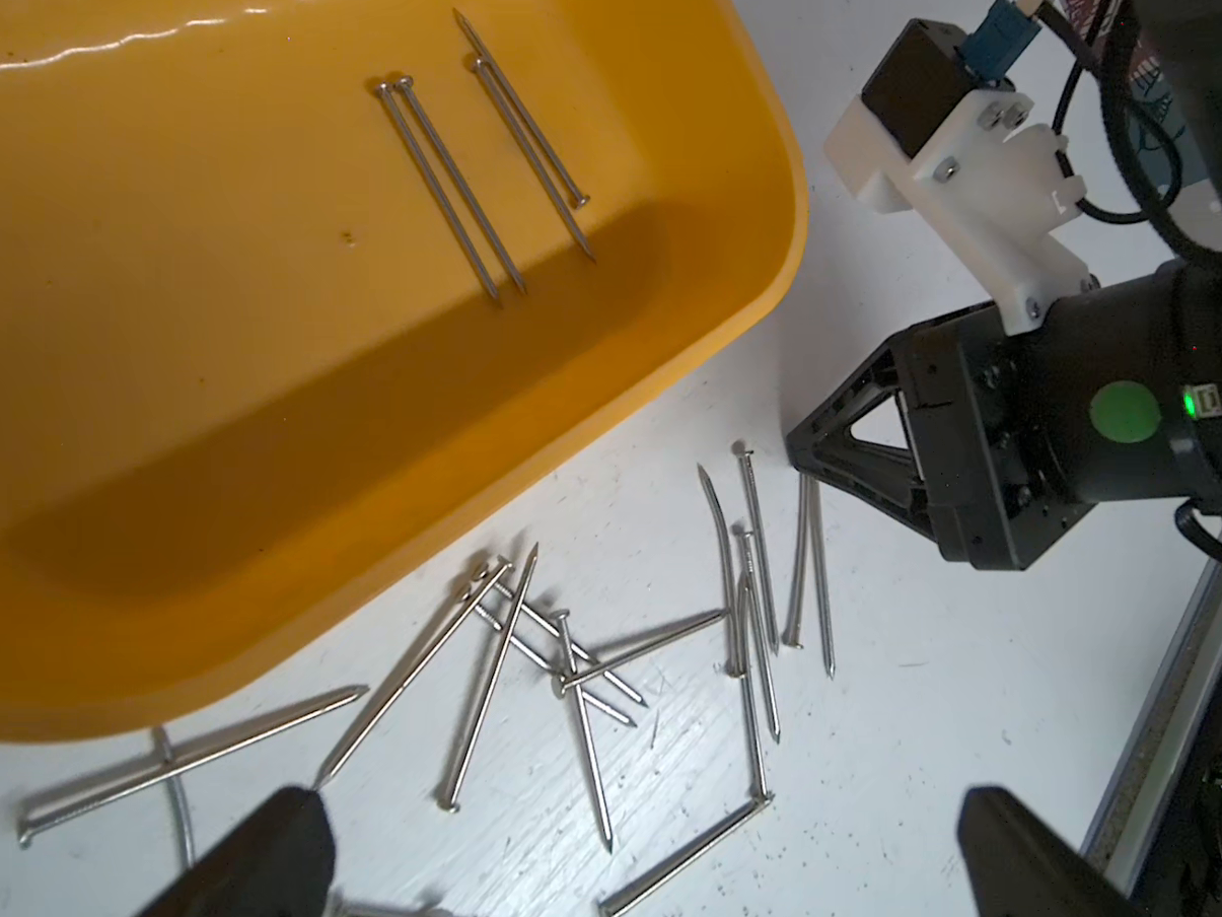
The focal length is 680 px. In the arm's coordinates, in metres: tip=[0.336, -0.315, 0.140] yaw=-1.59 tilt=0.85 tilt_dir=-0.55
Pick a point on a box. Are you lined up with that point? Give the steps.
Box: pixel (159, 258)
Where the gripper would land if lowered straight down: (437, 704)
Offset right in the image ≈ -0.082 m
Offset up in the image ≈ 0.111 m
Image right, in the arm's axes = (cos(yaw), sin(yaw)) = (cos(-1.59), sin(-1.59)) = (-0.019, -1.000)
Image up, in the arm's axes = (-sin(yaw), cos(yaw)) = (1.000, -0.019)
Move = offset right · image right + offset up · image up = -0.082 · (-0.019, -1.000) + 0.111 · (1.000, -0.019) = (0.113, 0.080) m
New position = tip + move = (0.336, -0.315) + (0.113, 0.080) = (0.449, -0.235) m
Distance to move = √(0.113² + 0.080²) = 0.138 m
Lined up (within 0.02 m)? 0.138 ≥ 0.02, so no
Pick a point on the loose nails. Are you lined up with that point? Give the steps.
Loose nails: pixel (489, 680)
Where the gripper would land if lowered straight down: (437, 704)
Offset right in the image ≈ 0.013 m
Offset up in the image ≈ 0.006 m
Image right, in the arm's axes = (cos(yaw), sin(yaw)) = (cos(-1.59), sin(-1.59)) = (-0.019, -1.000)
Image up, in the arm's axes = (-sin(yaw), cos(yaw)) = (1.000, -0.019)
Move = offset right · image right + offset up · image up = 0.013 · (-0.019, -1.000) + 0.006 · (1.000, -0.019) = (0.006, -0.013) m
New position = tip + move = (0.336, -0.315) + (0.006, -0.013) = (0.342, -0.328) m
Distance to move = √(0.006² + (-0.013)²) = 0.014 m
Lined up (within 0.02 m)? 0.014 < 0.02, so yes
